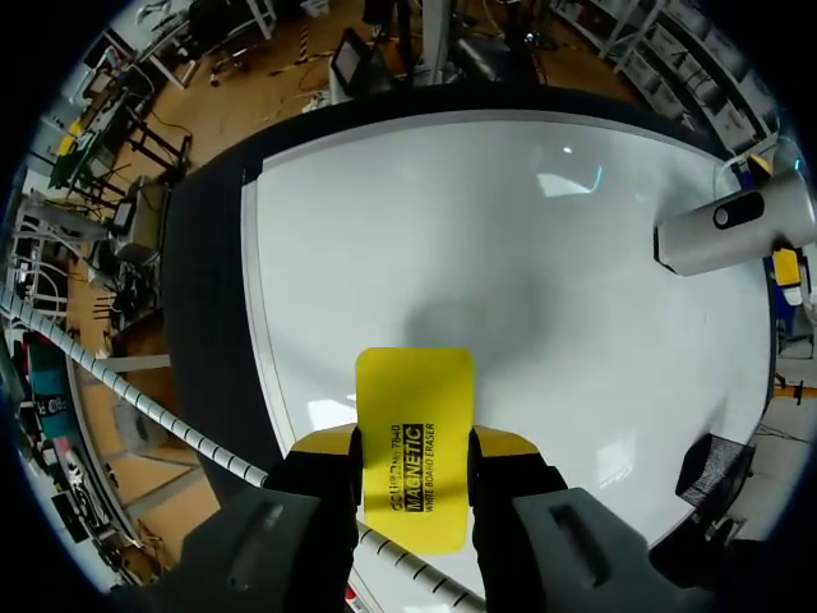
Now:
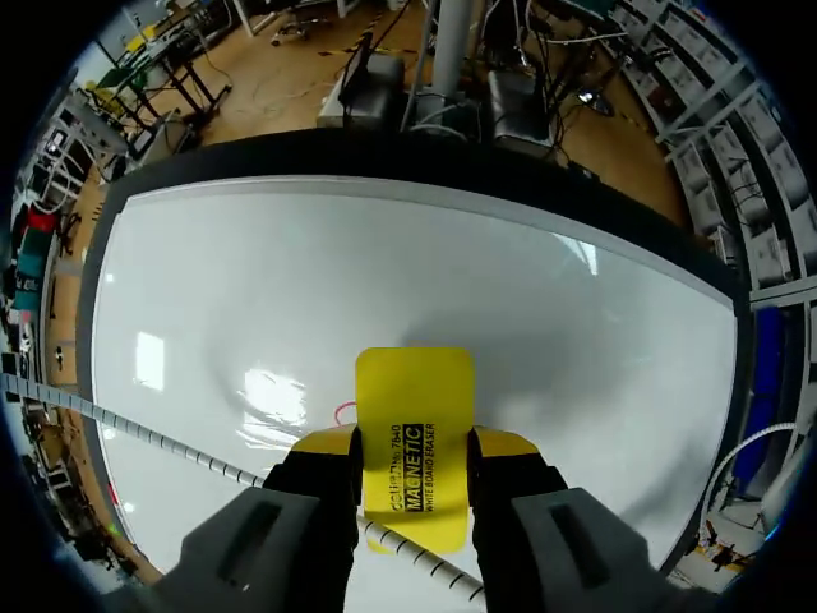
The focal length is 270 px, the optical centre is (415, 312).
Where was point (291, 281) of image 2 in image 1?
[600, 174]
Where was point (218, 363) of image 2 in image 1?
[586, 244]
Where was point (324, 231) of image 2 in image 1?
[595, 145]
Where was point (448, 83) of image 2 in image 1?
[441, 55]
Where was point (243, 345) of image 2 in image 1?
[597, 222]
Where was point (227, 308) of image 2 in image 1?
[572, 199]
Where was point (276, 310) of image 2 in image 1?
[603, 193]
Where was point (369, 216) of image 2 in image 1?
[606, 136]
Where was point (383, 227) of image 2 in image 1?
[615, 142]
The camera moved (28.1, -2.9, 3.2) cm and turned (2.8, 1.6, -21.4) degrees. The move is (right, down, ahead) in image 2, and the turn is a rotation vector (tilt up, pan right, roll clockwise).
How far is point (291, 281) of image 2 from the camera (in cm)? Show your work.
Same point in image 1: (600, 174)
Lens distortion: too large to triangulate
Estimated depth ~ 16.1 cm
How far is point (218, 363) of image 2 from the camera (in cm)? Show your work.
Same point in image 1: (586, 244)
Lens distortion: too large to triangulate
Estimated depth ~ 15.3 cm
